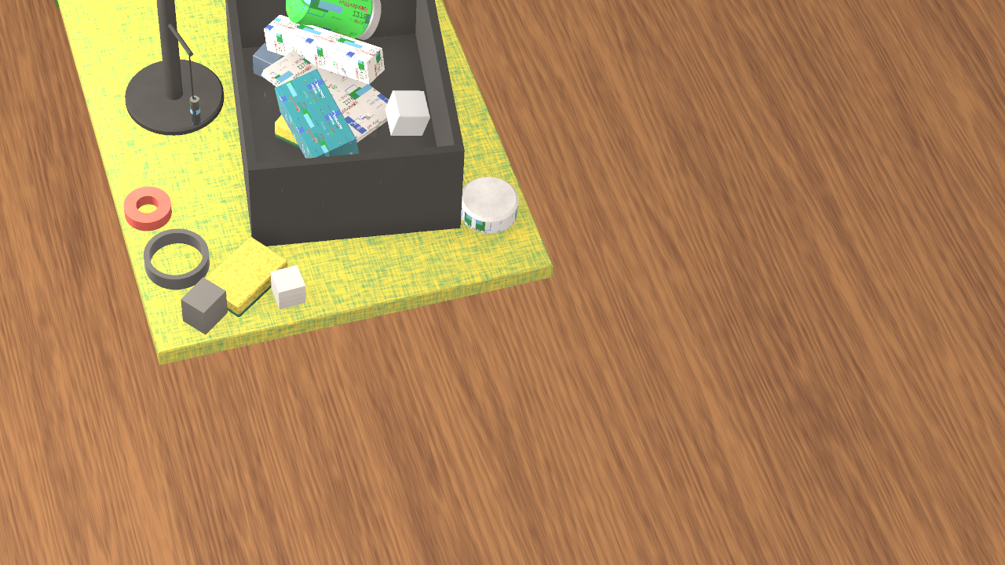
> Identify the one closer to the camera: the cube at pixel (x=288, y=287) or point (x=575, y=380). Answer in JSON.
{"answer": "cube at pixel (x=288, y=287)"}
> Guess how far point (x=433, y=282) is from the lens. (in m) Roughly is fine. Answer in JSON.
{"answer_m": 3.3}
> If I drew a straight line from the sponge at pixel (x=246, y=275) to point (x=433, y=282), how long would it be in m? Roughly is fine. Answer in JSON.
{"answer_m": 0.3}
